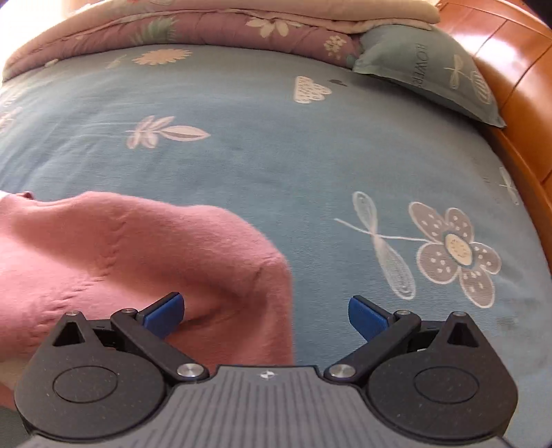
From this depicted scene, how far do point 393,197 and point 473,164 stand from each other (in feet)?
0.953

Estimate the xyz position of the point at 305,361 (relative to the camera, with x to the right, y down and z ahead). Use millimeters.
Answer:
(27, 89, 168)

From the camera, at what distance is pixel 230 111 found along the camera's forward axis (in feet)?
1.094

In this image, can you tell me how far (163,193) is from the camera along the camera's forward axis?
9.35 inches

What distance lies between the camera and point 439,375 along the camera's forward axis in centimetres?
4.8

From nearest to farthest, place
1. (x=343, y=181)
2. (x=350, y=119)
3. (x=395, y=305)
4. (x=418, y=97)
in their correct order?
(x=395, y=305), (x=343, y=181), (x=350, y=119), (x=418, y=97)

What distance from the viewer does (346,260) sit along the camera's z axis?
220 millimetres

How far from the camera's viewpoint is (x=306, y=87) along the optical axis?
0.415 m

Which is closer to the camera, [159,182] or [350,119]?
[159,182]

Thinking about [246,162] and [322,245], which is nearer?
[322,245]

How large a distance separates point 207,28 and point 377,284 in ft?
2.422

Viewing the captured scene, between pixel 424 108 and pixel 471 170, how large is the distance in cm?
21.6

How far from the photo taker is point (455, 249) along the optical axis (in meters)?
0.247

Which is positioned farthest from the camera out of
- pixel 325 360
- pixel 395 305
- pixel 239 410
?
pixel 395 305

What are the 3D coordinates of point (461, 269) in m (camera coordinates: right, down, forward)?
(0.221, 0.037, 0.231)

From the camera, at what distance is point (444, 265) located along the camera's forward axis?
0.760ft

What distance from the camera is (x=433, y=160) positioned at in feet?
1.130

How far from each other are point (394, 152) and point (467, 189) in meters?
0.146

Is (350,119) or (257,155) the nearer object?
(257,155)

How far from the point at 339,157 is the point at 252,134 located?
11.3 cm

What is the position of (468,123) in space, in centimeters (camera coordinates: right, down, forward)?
(55.9, -31.5, 50.0)

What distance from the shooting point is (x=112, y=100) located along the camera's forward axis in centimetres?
34.3

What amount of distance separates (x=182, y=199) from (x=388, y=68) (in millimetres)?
529
